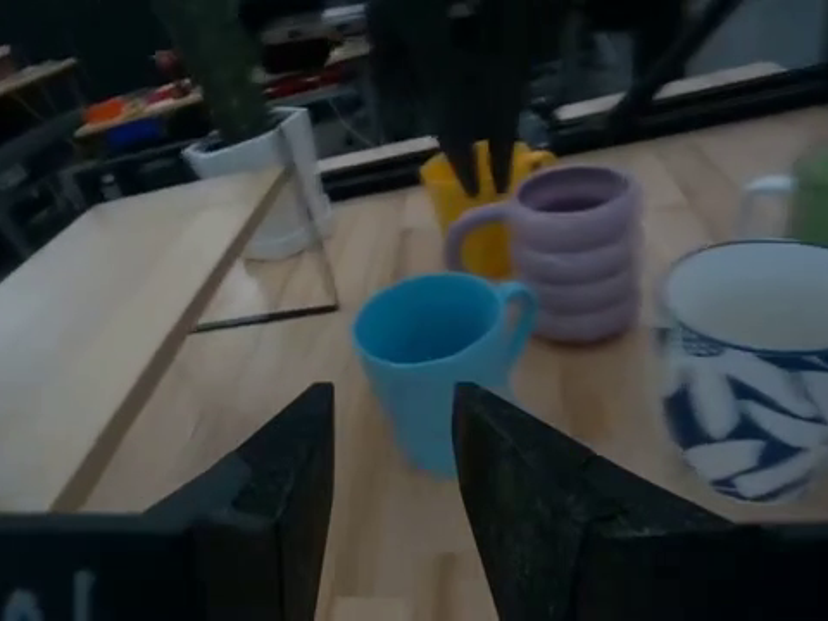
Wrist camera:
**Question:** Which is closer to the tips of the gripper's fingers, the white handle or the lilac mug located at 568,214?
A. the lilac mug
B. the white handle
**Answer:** A.

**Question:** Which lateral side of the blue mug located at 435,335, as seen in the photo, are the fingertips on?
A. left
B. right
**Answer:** A.

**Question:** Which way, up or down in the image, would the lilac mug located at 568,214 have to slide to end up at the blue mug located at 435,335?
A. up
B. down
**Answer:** B.

